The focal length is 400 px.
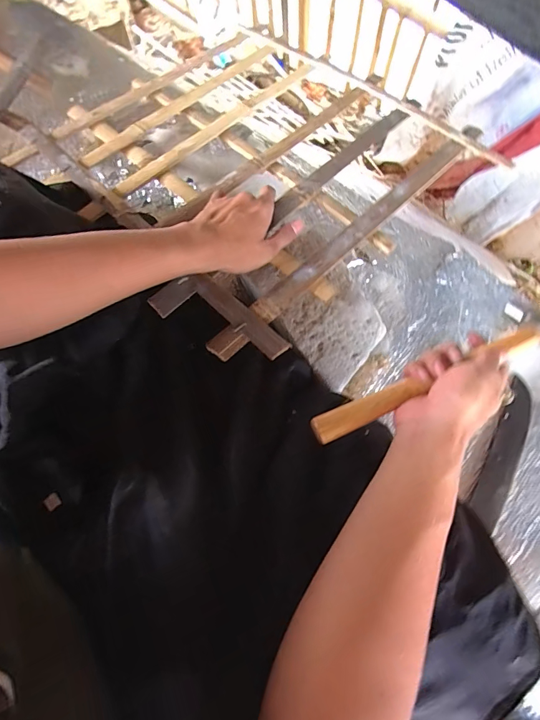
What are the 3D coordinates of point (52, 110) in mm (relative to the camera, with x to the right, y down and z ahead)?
(-353, -405, 642)

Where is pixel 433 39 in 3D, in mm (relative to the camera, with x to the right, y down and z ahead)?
(427, -838, 1036)

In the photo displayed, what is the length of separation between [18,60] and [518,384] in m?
0.86

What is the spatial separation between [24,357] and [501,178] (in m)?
1.04

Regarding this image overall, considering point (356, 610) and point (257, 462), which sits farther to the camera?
point (257, 462)

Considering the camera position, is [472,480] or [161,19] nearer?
[472,480]

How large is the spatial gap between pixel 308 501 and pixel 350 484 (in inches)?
1.56

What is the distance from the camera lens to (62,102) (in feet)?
2.17

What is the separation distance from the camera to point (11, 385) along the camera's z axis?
336 mm

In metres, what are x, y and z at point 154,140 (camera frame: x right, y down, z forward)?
(-0.179, -0.340, 0.614)

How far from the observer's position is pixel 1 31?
2.316 feet

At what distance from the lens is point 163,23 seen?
1620 mm

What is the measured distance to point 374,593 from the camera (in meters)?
0.27

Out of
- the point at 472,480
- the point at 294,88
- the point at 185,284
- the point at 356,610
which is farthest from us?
the point at 294,88

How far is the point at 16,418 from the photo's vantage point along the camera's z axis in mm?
333

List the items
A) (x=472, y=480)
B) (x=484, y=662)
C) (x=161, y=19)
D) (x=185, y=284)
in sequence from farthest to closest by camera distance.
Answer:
(x=161, y=19) → (x=472, y=480) → (x=185, y=284) → (x=484, y=662)

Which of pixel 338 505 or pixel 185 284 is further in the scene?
pixel 185 284

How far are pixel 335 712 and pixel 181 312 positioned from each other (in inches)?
15.17

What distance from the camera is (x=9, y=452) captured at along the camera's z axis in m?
0.35

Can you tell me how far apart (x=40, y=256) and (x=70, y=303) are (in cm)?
4.4

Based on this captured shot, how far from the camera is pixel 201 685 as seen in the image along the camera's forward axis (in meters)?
0.29

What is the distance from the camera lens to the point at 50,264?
0.32 metres

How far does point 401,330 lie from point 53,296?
0.44 meters
